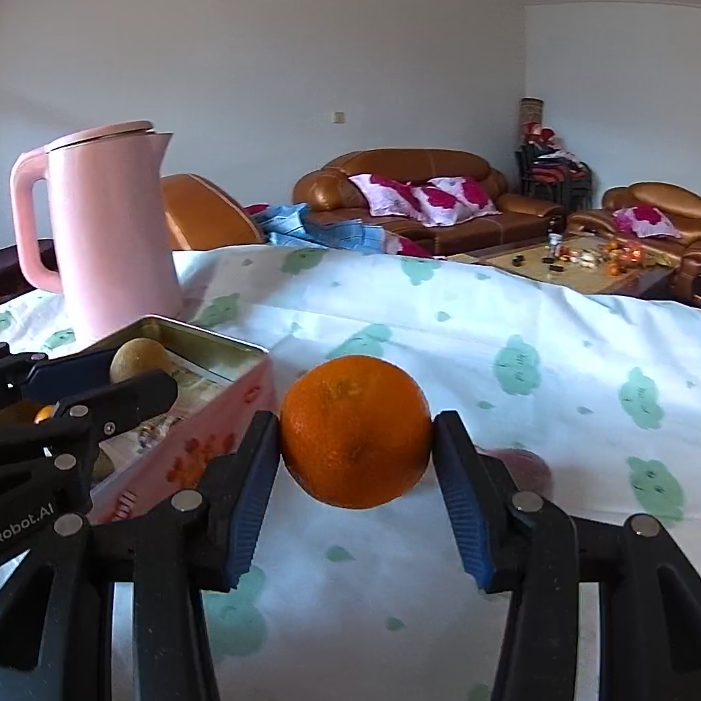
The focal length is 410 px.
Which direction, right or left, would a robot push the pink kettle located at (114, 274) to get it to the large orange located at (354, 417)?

right

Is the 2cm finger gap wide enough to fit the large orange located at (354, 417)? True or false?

false

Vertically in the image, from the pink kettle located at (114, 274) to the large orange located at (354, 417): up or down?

down

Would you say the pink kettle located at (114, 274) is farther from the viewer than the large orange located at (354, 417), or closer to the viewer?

farther

